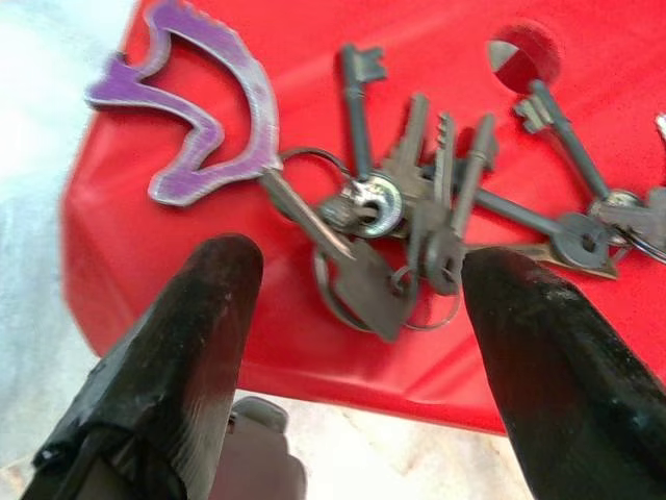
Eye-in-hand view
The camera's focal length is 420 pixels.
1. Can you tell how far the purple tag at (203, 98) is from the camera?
12.5 centimeters.
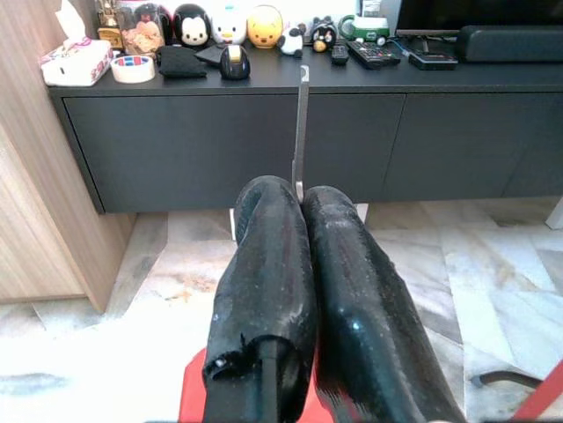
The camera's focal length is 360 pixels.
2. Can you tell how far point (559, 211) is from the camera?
116.7 centimeters.
